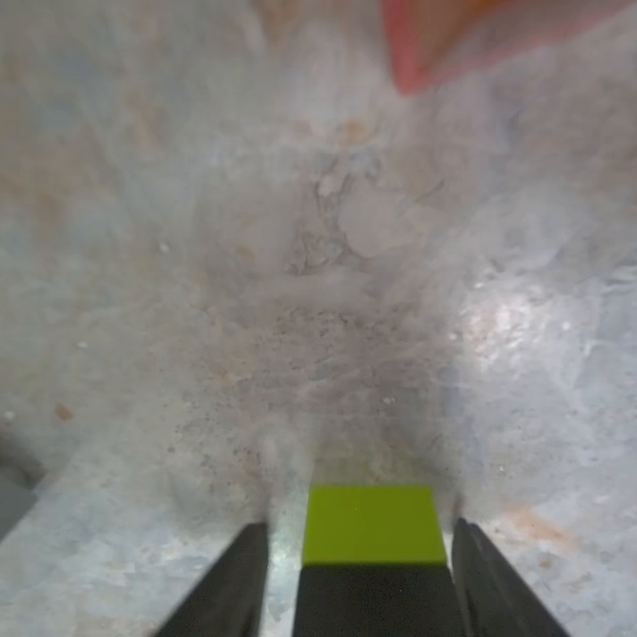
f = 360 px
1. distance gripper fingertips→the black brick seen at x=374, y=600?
The gap between the jaw tips and the black brick seen at x=374, y=600 is about 31 mm.
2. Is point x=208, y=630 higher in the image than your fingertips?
No.
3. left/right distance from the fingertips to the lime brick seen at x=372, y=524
The lateral offset of the lime brick seen at x=372, y=524 from the gripper fingertips is 2 mm right.
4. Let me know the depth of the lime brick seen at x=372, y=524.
The z-distance from the camera to the lime brick seen at x=372, y=524 is 79 mm.
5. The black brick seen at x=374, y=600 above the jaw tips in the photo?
No.
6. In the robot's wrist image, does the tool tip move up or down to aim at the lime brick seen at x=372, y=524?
To aim directly at the lime brick seen at x=372, y=524, the end effector must shift, in its own camera frame, up.
